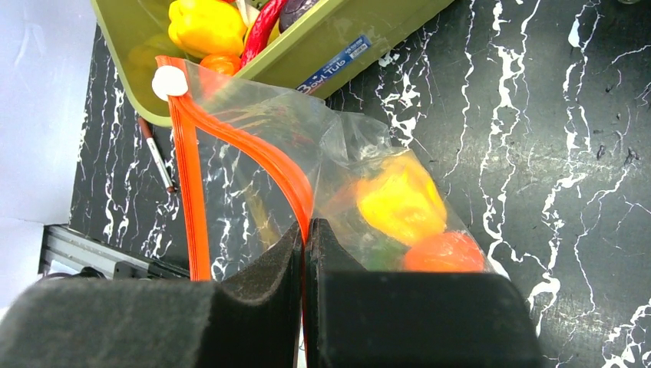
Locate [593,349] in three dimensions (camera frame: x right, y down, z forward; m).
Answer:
(0.239, 0.145, 0.294)

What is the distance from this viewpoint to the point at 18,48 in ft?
1.83

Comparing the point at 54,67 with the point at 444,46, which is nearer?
the point at 444,46

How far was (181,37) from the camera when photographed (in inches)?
15.01

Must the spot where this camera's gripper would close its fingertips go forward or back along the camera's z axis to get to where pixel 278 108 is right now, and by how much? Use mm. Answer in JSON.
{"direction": "forward", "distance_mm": 56}

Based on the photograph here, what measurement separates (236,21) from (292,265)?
38.5cm

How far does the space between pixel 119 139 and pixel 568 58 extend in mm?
650

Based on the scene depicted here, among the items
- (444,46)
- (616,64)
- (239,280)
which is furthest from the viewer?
(444,46)

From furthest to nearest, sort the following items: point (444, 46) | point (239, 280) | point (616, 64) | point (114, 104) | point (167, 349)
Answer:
point (114, 104)
point (444, 46)
point (616, 64)
point (239, 280)
point (167, 349)

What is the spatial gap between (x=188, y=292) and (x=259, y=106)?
17.4cm

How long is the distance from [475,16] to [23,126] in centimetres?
73.5

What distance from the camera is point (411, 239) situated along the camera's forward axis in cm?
31.4

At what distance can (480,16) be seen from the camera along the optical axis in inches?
13.62

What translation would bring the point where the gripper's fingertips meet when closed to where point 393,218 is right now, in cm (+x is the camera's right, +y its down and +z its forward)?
(7.2, 1.3, 16.5)

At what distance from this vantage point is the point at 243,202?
46.9cm

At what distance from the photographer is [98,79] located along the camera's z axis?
2.001ft

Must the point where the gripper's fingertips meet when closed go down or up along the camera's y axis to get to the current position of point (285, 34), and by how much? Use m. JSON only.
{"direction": "up", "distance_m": 0.130}

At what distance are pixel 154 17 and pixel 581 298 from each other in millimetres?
579

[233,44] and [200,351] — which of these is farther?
[233,44]

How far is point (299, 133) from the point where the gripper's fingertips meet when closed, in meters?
0.07

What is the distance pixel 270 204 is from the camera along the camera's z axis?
0.45m

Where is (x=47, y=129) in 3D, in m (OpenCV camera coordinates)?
(-0.519, -0.107, 0.615)

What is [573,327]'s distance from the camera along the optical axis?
301 mm

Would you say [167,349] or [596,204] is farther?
[596,204]

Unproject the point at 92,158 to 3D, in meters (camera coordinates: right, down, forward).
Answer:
(-0.430, -0.054, 0.607)

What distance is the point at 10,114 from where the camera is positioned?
56.5 centimetres

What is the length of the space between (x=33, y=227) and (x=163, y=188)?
0.33m
